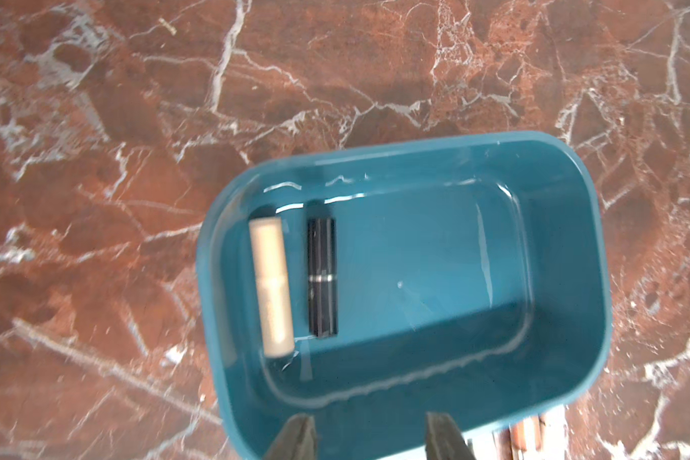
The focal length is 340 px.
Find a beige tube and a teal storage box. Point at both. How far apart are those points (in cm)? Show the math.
Beige tube: pixel (266, 227), depth: about 21.7 cm
Teal storage box: pixel (474, 290), depth: about 27.4 cm
Difference across the image: about 15.7 cm
Depth difference = 27.4 - 21.7 = 5.7 cm
Straight-line distance = sqrt(difference across the image^2 + depth difference^2) = sqrt(15.7^2 + 5.7^2) = 16.7 cm
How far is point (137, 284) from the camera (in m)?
0.220
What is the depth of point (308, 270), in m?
0.228
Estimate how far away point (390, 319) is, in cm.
25.7
